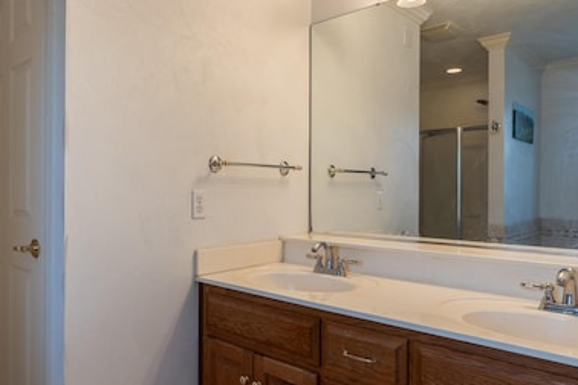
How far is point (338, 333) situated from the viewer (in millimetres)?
1424

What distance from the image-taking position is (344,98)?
2.34 meters

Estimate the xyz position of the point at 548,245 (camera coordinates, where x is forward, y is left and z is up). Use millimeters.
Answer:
(1796, -880, -181)

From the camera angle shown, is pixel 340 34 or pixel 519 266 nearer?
pixel 519 266

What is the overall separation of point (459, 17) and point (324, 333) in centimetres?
135

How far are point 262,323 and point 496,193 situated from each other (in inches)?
40.1

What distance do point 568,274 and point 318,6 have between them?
1.56m

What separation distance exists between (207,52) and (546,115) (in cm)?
123

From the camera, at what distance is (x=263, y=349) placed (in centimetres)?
160

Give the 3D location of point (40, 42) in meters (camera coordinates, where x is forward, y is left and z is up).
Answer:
(1.50, 0.85, 0.52)

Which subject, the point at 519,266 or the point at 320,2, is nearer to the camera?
the point at 519,266

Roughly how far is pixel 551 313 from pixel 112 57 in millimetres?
1530

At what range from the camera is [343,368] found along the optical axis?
1.41 m

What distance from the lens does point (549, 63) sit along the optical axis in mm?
1773

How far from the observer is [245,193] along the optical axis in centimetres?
200

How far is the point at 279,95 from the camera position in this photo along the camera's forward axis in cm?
217

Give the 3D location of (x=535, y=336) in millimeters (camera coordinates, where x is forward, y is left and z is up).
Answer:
(1464, -684, -408)

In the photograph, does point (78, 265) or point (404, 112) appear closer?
point (78, 265)

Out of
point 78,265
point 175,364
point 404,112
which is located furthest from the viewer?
point 404,112

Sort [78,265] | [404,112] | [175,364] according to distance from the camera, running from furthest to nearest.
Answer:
[404,112] > [175,364] > [78,265]

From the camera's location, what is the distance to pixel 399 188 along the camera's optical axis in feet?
7.18

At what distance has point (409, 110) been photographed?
2.15m

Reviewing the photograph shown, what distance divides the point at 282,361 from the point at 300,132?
113cm
